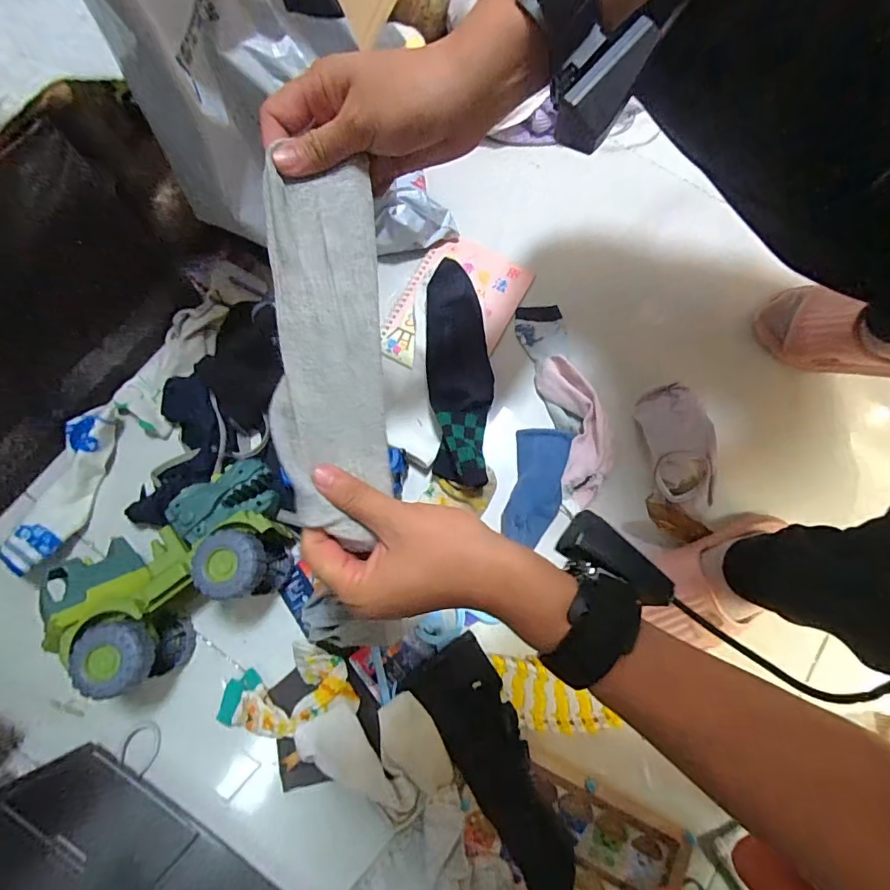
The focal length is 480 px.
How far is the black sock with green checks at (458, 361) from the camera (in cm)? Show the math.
Endpoints: (458, 263), (457, 488)
Actual span ≈ 24.9 cm
Apparent span = √((458 − 457)² + (488 − 263)²) = 225 px
Depth = focal length × actual span ÷ apparent span = 480 × 24.9 ÷ 225 = 53.1 cm
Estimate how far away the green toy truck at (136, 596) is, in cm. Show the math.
Endpoints: (43, 650), (284, 503)
Actual span ≈ 26.8 cm
Apparent span = √((284 − 43)² + (650 − 503)²) = 282 px
Depth = focal length × actual span ÷ apparent span = 480 × 26.8 ÷ 282 = 45.6 cm
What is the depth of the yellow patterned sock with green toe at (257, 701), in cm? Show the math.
Endpoints: (218, 720), (347, 664)
Actual span ≈ 13.7 cm
Apparent span = √((347 − 218)² + (720 − 664)²) = 141 px
Depth = focal length × actual span ÷ apparent span = 480 × 13.7 ÷ 141 = 46.6 cm
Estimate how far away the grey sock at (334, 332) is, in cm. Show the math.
Endpoints: (329, 172), (352, 551)
Actual span ≈ 22.9 cm
Apparent span = √((352 − 329)² + (551 − 172)²) = 380 px
Depth = focal length × actual span ÷ apparent span = 480 × 22.9 ÷ 380 = 28.9 cm
